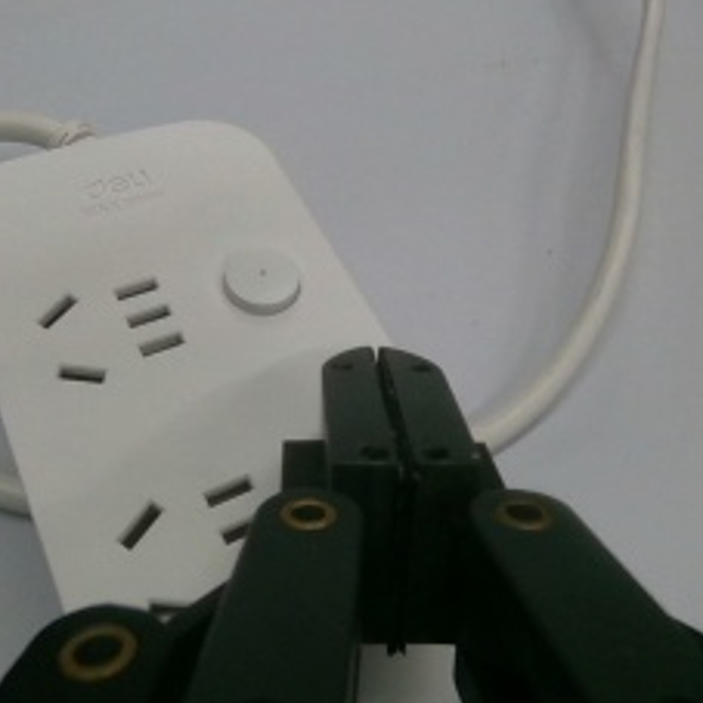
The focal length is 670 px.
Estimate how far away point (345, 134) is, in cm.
21.5
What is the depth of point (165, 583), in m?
0.10
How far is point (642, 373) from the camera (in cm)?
17.6
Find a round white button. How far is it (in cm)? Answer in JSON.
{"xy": [264, 280], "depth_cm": 12.5}
